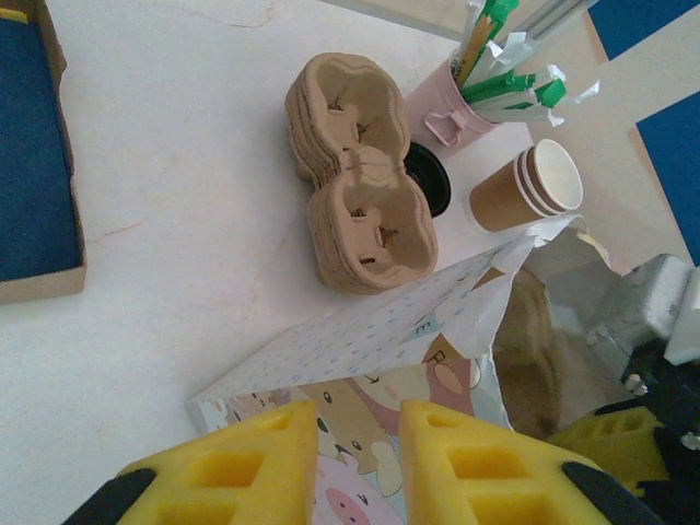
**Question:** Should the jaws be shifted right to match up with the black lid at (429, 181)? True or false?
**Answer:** true

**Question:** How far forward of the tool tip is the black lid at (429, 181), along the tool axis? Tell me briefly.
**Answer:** Roughly 414 mm.

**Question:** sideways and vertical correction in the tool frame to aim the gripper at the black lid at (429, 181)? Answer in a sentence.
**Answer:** Go 85 mm to the right and 57 mm down.

